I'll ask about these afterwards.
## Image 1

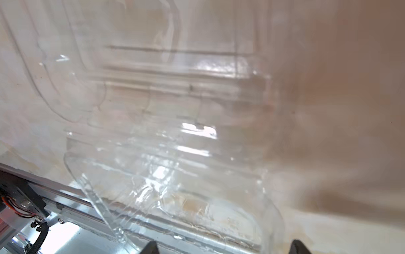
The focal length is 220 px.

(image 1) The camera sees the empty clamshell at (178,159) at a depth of 12.4cm.
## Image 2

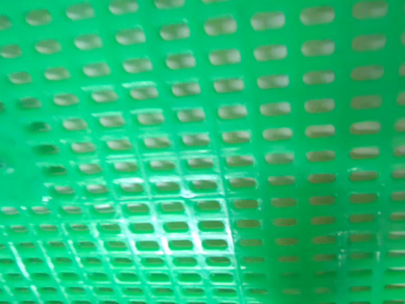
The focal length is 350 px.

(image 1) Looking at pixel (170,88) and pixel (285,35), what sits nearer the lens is pixel (285,35).
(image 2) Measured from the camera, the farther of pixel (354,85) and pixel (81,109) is pixel (81,109).
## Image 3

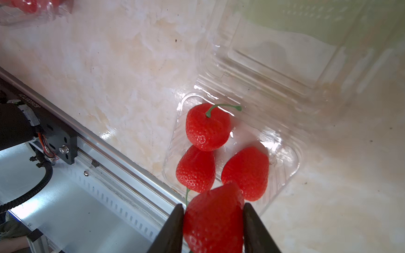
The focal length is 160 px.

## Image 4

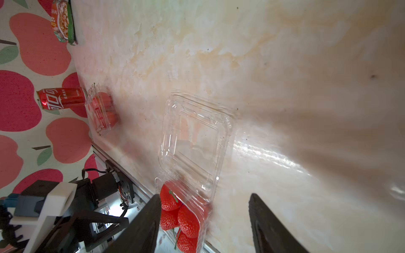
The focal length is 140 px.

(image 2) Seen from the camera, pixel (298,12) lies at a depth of 8.5cm.
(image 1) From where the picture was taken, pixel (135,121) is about 12.1cm away.
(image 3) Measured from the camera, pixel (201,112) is 13.0cm away.
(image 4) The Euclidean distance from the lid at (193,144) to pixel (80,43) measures 49.1cm.
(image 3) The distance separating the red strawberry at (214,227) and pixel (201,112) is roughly 7.8cm.
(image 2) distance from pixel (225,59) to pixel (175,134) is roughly 2.5cm
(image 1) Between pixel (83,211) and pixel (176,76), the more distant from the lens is pixel (83,211).
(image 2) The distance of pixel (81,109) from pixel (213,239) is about 5.4cm.
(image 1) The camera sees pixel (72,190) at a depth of 23.1cm.
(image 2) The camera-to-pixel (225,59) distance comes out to 9.4cm.
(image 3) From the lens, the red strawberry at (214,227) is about 7.7cm away.
